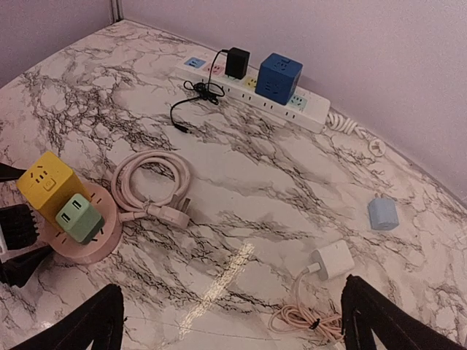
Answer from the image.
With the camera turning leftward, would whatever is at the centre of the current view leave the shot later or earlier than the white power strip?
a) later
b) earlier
a
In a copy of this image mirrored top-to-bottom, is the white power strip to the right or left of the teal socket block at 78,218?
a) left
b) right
b
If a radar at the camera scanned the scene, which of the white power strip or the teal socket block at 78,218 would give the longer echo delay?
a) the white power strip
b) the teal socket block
a
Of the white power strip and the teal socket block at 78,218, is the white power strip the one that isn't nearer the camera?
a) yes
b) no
a
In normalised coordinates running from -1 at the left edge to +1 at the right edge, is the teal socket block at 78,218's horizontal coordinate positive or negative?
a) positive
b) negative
b
